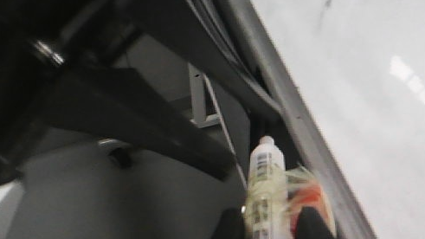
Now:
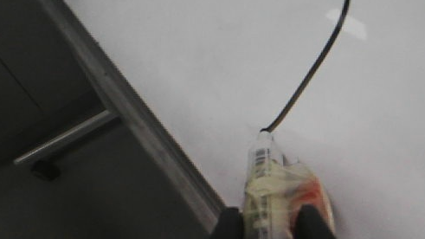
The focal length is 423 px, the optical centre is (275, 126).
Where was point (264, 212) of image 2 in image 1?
moved
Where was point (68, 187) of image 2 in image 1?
[135, 180]
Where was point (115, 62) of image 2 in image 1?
[311, 110]
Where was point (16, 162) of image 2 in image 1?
[99, 143]
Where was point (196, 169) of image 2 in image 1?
[374, 234]
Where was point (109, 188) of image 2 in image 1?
[170, 193]
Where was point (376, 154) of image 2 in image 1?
out of view
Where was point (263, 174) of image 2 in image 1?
moved
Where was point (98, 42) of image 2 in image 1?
[298, 87]
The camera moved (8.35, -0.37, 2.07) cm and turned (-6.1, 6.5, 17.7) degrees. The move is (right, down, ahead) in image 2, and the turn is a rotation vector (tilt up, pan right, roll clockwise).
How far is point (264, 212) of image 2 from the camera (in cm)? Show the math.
Match in image 1: it moved, so can't triangulate
Depth ~ 11.0 cm
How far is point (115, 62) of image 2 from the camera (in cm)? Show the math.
Match in image 1: (311, 110)
Lens distortion: small
Without the rotation = (311, 110) rotated by (6.1, -6.5, -17.7) degrees = (250, 62)
Shift in x = 250 - 115 = 135 px
Pixels from centre = 250 - 275 = -25 px
Depth = (focal length * move right - pixels from centre * move ahead) / shift = (423 * 8.35 - (-25) * 2.07) / 135 = (3532.05 - (-51.75)) / 135 = 3583.8 / 135 = 26.5 cm
